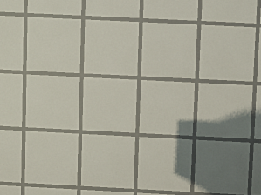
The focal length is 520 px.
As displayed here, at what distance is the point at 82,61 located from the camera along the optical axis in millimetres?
181

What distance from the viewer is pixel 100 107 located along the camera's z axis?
18.2 centimetres

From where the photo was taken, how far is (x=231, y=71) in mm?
171

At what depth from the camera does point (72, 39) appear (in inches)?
7.10

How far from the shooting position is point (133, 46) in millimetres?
176

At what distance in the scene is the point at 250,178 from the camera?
0.175 m
